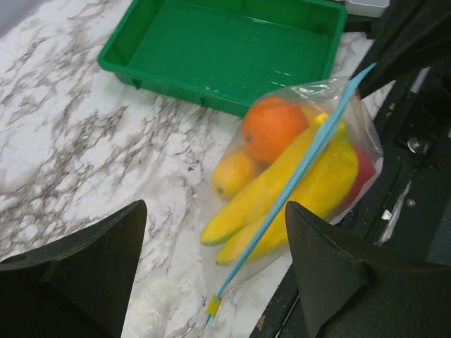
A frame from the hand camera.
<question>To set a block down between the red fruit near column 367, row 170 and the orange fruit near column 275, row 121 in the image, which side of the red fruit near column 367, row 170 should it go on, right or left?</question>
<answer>Left</answer>
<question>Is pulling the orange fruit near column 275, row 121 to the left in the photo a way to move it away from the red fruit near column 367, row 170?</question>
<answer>Yes</answer>
